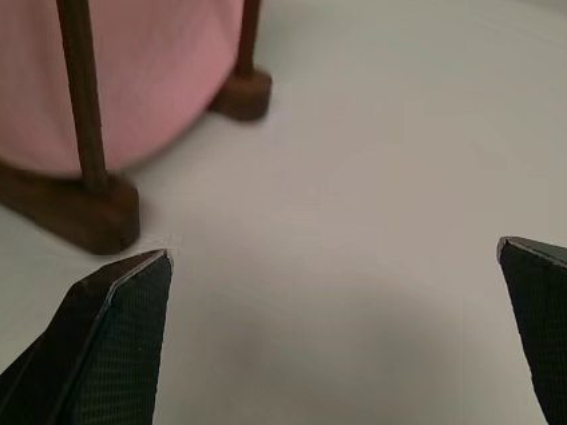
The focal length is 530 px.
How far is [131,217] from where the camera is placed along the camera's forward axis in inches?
7.15

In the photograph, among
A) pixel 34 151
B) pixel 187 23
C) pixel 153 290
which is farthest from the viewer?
pixel 187 23

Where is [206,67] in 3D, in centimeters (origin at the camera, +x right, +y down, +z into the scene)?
(-3.4, -6.4, 23.4)

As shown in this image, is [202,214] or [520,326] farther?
[202,214]

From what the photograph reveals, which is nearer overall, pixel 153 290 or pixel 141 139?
pixel 153 290

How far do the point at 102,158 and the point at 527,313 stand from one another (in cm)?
13.3

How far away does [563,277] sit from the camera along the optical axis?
0.259 feet

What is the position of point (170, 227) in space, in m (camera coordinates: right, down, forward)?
(-0.041, 0.006, 0.193)

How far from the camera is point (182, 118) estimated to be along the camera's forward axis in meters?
0.221

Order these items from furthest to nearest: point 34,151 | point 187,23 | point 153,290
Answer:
point 187,23, point 34,151, point 153,290

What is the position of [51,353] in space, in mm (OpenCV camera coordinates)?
(-29, 17, 64)

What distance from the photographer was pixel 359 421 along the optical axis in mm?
137

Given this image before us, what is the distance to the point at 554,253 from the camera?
86 mm

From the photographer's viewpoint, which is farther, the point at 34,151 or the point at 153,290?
the point at 34,151

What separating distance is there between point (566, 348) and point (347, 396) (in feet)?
0.248

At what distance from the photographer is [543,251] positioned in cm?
8.7

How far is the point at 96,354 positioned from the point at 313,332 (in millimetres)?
102

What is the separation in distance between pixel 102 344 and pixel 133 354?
0.46 inches

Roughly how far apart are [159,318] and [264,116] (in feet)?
0.564

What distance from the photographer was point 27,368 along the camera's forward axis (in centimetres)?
6.3

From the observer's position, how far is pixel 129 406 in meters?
0.075

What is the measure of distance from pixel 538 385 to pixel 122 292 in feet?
0.231

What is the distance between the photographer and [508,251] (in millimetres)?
98
